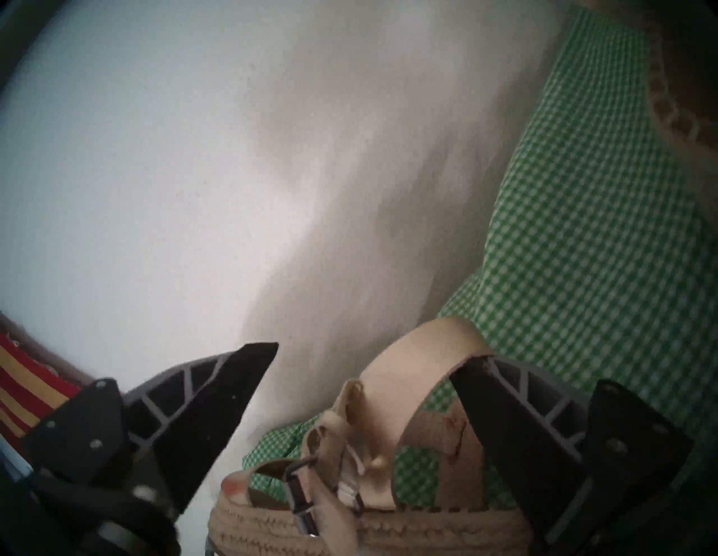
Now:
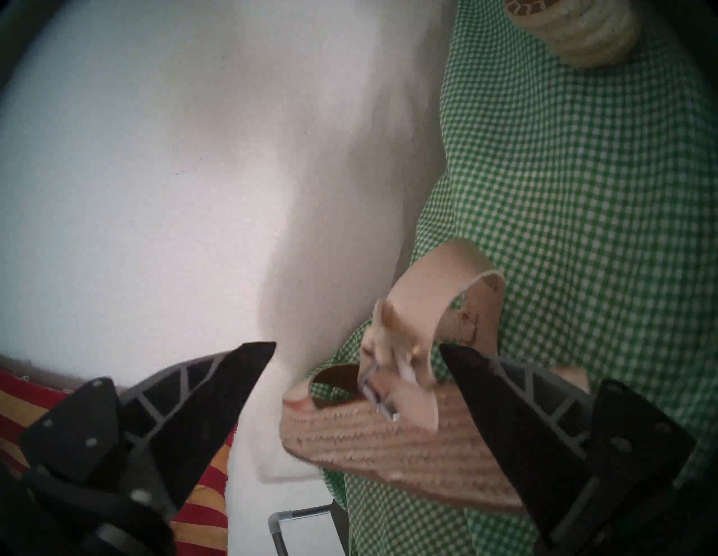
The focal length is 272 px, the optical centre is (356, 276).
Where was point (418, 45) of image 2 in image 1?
[504, 90]
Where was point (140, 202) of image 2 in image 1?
[145, 207]
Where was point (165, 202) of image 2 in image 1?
[169, 213]
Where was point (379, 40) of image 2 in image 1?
[456, 75]
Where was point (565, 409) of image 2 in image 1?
on the gripper
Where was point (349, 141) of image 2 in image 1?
[386, 191]
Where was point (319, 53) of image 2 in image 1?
[376, 79]
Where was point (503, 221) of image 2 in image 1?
hidden
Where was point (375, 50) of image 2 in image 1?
[448, 87]
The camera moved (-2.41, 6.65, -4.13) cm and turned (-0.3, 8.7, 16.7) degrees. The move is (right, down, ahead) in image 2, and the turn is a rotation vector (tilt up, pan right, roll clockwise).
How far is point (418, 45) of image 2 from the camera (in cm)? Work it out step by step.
Same point in image 1: (504, 90)
Lens distortion: too large to triangulate
Depth ≈ 27.3 cm
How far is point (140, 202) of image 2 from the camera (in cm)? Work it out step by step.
Same point in image 1: (145, 207)
Lens distortion: too large to triangulate
Depth ≈ 22.2 cm
